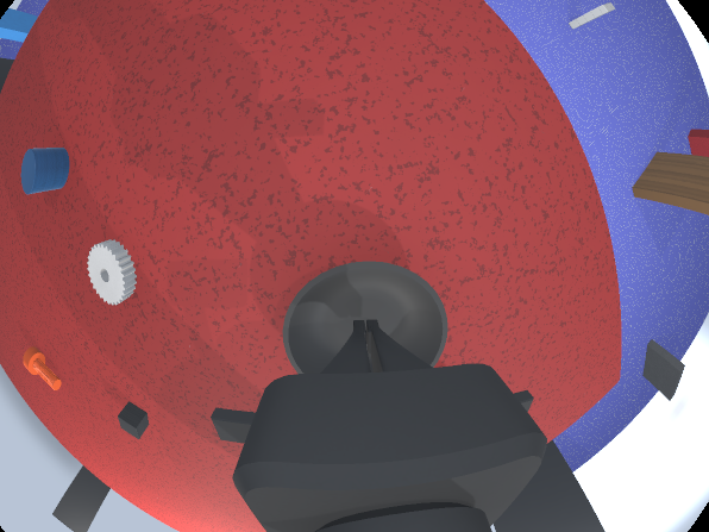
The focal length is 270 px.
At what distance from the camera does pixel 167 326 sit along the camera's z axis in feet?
0.516

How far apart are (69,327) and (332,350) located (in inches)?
11.28

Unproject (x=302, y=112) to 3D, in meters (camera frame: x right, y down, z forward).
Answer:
(-0.026, -0.080, 0.121)

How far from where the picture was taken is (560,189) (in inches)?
5.32

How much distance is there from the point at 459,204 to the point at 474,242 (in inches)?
0.95

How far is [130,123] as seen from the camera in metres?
0.113

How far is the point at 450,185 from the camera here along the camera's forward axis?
5.31 inches

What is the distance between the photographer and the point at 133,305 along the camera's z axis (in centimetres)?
15.2

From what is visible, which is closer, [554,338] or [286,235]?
[286,235]

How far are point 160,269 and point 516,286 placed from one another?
0.237m

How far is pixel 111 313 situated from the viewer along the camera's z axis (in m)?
0.154

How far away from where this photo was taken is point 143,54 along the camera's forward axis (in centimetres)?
9.8

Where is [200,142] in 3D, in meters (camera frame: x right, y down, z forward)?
(-0.087, -0.071, 0.123)

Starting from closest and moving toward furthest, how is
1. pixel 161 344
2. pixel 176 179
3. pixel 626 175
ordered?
pixel 176 179
pixel 161 344
pixel 626 175

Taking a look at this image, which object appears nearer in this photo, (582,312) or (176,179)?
(176,179)

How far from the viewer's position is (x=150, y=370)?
171mm

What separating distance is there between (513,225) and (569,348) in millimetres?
138
